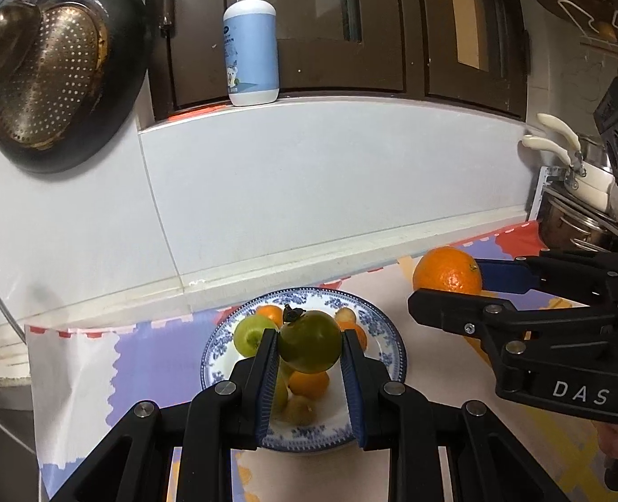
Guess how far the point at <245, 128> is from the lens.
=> 10.6 inches.
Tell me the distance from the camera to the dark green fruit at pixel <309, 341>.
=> 4.2 inches.
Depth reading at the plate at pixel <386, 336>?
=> 11.3 inches.
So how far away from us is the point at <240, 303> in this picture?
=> 13.9 inches.
